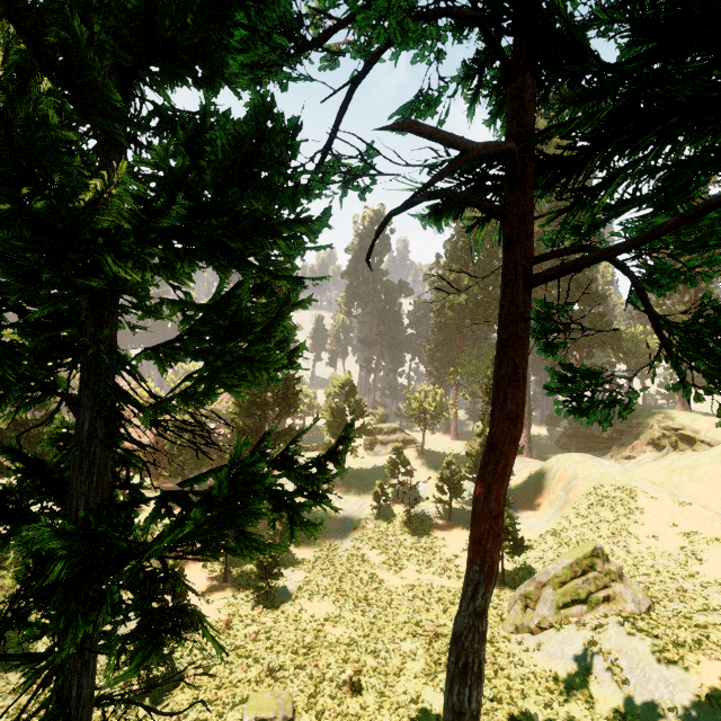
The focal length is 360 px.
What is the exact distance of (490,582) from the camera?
6.41 m

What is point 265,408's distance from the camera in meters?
33.5

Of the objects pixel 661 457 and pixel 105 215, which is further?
pixel 661 457

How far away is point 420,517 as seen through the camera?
116ft

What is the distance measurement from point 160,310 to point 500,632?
21.6 metres

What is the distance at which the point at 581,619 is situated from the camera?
52.7ft

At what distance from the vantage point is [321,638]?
58.0 feet

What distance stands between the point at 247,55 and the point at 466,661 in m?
10.0

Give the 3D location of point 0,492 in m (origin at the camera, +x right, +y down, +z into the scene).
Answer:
(-6.09, 2.24, 6.10)

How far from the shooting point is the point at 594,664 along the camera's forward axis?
1371 centimetres

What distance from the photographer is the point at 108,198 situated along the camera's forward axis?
2553 millimetres

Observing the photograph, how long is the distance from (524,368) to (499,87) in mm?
5259

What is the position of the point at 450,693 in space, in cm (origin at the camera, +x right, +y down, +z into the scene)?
(164, 608, 658)

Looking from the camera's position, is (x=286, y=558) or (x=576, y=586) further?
(x=286, y=558)

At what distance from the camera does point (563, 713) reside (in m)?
12.1

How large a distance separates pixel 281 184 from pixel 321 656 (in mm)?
19517

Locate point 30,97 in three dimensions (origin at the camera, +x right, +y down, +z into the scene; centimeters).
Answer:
(-240, -192, 263)

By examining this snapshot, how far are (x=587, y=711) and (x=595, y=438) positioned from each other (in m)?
46.2

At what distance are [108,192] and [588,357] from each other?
2321 inches

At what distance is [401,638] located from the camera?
17.4m

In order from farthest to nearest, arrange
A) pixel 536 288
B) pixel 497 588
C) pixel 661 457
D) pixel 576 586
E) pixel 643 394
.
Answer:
pixel 643 394, pixel 536 288, pixel 661 457, pixel 497 588, pixel 576 586

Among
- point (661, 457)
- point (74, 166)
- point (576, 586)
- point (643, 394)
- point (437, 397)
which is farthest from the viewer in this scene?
point (643, 394)

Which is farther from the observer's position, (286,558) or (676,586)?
(286,558)
